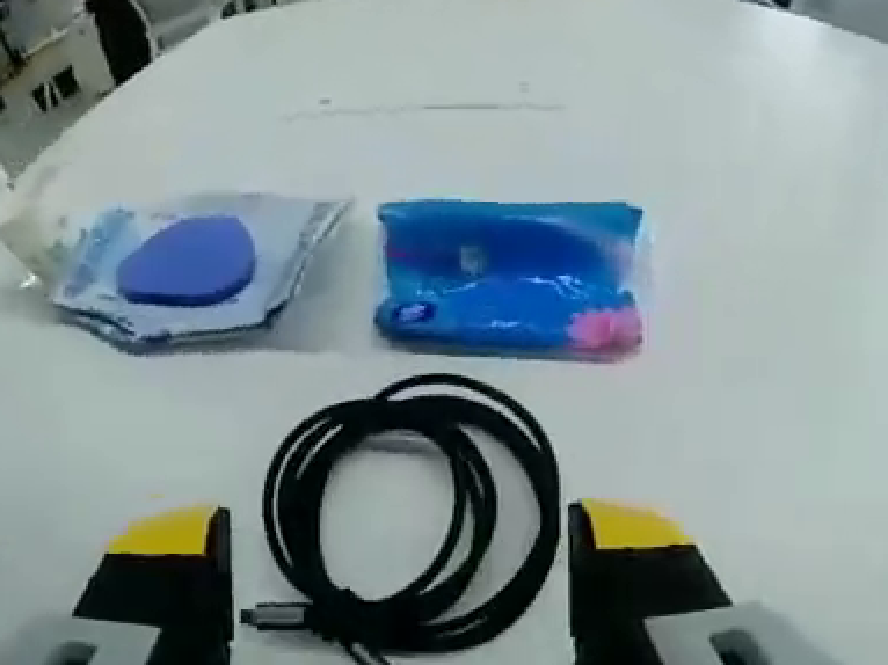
Input: The blue packet at <511, 272> to the blue pouch at <191, 262>, how far?
[A] 19.4 centimetres
[B] 12.0 centimetres
Output: A
Input: Say which is nearer to the lens: the blue pouch at <191, 262> or the blue packet at <511, 272>.
[A] the blue packet
[B] the blue pouch
Output: A
Input: With the gripper opened to 20 centimetres, will the blue packet at <511, 272> fit between the fingers?
[A] No
[B] Yes
Output: B
Input: Please estimate the real-world length of the blue packet at <511, 272>, taking its longest visible dimension.
[A] 18.2 centimetres
[B] 12.1 centimetres
Output: B
